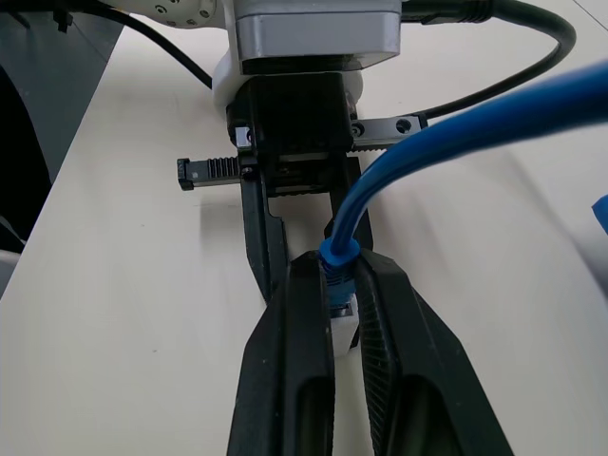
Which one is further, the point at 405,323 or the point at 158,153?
the point at 158,153

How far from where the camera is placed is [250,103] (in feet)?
0.418

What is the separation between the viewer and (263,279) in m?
0.131

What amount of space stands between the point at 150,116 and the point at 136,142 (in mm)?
24

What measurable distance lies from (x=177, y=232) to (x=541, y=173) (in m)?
0.203

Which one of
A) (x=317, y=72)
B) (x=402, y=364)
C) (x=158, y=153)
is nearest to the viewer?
(x=402, y=364)

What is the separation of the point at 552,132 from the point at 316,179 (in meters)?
0.110

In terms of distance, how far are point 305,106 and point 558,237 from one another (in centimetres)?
15.1

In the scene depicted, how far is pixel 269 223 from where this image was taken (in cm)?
13.6

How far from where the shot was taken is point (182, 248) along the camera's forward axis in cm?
18.1

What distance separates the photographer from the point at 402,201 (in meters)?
0.199

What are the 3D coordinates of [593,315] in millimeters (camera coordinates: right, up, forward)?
(133, -40, 169)

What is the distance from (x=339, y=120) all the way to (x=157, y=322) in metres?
0.113

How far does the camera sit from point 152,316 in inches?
6.44

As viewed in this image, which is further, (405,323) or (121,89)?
(121,89)

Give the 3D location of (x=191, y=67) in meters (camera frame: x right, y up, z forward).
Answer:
(-0.063, 0.094, 0.219)

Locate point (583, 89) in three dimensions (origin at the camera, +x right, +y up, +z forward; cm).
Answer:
(2.9, 1.4, 3.8)

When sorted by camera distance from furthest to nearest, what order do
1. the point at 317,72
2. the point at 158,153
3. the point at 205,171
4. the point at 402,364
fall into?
the point at 158,153, the point at 205,171, the point at 317,72, the point at 402,364

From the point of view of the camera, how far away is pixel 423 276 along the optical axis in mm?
177

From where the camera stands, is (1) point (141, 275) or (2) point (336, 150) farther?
(1) point (141, 275)

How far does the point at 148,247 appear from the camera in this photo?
0.182 metres

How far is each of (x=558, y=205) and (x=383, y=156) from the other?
0.612 feet

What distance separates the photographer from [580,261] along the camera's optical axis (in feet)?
0.598
